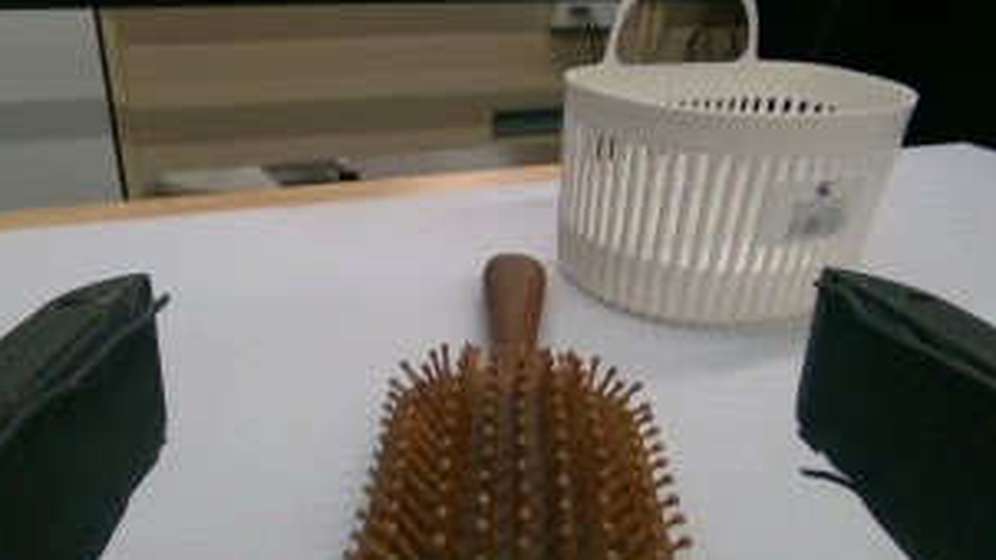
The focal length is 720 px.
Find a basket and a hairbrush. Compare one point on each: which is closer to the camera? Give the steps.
Basket: at (727, 186), depth ≈ 29.3 cm
Hairbrush: at (516, 499), depth ≈ 17.6 cm
Comparison: 17.6 < 29.3
Answer: hairbrush
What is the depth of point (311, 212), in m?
0.456
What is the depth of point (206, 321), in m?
0.327
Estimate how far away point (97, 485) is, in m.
0.077
